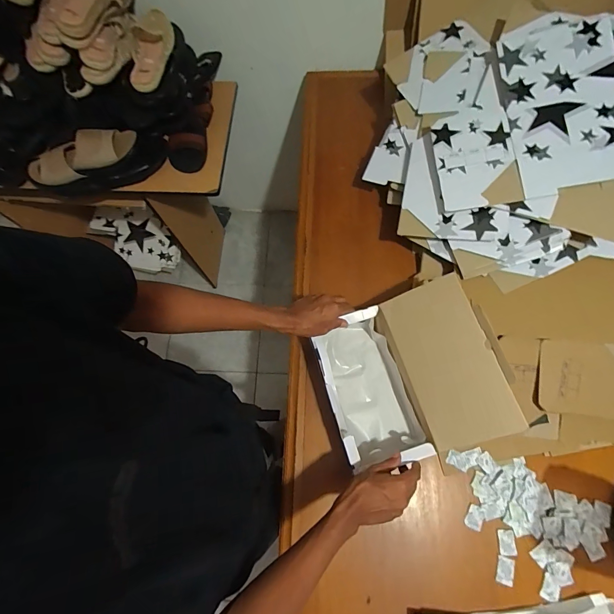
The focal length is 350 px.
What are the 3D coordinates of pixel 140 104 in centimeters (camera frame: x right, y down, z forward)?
(-38.2, -46.6, 80.8)

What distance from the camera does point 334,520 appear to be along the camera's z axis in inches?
19.01

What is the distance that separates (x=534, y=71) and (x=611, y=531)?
858mm

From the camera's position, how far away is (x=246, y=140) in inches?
54.47

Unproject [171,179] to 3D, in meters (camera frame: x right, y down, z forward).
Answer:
(-0.360, -0.337, 0.932)

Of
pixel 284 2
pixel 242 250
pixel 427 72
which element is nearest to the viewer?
pixel 427 72

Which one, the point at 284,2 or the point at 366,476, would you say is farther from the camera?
the point at 284,2

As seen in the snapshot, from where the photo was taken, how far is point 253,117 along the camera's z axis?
4.199 feet

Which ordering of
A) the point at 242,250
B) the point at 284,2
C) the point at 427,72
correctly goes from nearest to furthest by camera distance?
1. the point at 427,72
2. the point at 284,2
3. the point at 242,250

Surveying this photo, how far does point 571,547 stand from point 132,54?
1.31 meters

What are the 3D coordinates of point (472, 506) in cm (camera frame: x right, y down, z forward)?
(30.6, 36.9, 64.8)

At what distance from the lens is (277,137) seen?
1377 millimetres

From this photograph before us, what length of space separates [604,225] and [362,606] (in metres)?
0.80

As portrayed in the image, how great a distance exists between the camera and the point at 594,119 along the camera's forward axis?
65.4 centimetres

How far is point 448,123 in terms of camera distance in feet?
2.32

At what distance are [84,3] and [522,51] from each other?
0.88m

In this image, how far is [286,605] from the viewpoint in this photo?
40.6 centimetres

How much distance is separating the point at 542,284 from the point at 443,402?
1.040 feet

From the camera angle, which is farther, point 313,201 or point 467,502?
point 313,201

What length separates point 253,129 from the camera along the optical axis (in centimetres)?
133.6

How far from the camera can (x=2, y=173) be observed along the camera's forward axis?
0.89 metres

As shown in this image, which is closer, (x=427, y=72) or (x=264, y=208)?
(x=427, y=72)

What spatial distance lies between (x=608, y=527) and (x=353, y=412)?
1.592ft
